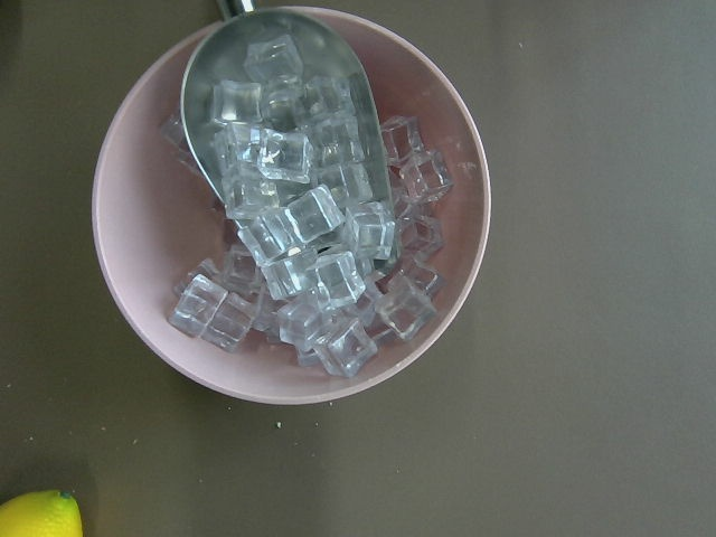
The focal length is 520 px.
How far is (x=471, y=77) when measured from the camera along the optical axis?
1.165ft

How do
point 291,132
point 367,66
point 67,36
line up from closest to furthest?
point 291,132 < point 367,66 < point 67,36

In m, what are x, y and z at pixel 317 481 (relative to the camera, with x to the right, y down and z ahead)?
(-0.028, 0.143, 0.343)

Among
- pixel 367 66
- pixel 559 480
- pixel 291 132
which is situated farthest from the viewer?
pixel 559 480

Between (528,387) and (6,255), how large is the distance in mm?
372

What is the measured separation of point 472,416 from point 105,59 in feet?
1.173

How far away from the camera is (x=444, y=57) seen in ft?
1.171

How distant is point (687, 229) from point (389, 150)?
206 millimetres

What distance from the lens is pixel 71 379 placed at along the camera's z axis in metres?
0.356

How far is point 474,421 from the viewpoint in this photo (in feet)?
1.117

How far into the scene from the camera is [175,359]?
25.6 centimetres

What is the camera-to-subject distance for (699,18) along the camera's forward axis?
0.350 meters

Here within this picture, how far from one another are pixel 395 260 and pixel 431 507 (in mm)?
178

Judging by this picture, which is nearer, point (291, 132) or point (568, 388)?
point (291, 132)

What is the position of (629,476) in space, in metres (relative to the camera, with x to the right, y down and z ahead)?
(0.174, 0.135, 0.333)

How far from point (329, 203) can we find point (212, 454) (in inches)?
7.89

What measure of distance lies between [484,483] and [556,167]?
0.706 ft

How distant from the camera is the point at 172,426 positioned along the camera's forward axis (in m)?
0.350

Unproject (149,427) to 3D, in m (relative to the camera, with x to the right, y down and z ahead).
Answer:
(-0.143, 0.109, 0.351)

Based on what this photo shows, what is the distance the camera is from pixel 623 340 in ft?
1.111

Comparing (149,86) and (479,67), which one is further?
(479,67)

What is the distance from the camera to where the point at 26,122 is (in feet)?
1.212

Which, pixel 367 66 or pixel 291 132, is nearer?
pixel 291 132
